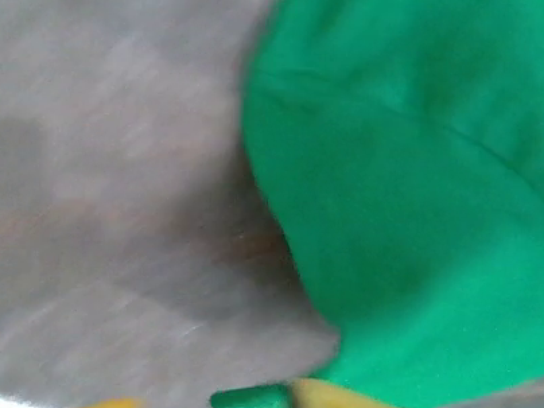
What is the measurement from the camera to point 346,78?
202 mm

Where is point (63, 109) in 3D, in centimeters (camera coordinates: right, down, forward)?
(-6.8, -3.1, 16.7)

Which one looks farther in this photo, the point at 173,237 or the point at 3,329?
the point at 173,237

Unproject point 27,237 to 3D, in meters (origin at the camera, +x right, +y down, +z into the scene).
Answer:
(-0.080, 0.011, 0.165)

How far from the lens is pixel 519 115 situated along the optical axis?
0.24m

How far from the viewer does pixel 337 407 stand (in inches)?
3.23

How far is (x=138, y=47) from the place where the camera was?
17.7 cm

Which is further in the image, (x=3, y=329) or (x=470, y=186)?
(x=470, y=186)

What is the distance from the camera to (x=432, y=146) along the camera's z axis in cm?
21.3

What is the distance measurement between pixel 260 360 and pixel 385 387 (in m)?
0.05

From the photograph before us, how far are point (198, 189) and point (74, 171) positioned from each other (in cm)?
4.5

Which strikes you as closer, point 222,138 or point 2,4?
point 2,4

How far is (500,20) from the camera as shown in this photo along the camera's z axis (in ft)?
0.76

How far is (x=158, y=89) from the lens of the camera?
18.1 cm

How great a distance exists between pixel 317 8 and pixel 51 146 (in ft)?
0.36

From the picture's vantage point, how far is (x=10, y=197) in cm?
16.2

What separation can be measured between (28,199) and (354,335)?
117mm

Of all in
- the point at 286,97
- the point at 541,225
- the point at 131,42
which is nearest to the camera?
the point at 131,42

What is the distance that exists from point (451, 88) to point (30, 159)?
16.3cm

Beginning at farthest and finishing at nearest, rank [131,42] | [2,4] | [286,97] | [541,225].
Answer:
[541,225]
[286,97]
[131,42]
[2,4]

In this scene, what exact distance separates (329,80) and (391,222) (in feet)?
0.19

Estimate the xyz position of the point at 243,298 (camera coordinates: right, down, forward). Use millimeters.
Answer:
(-12, 37, 205)

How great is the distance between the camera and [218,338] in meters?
0.20
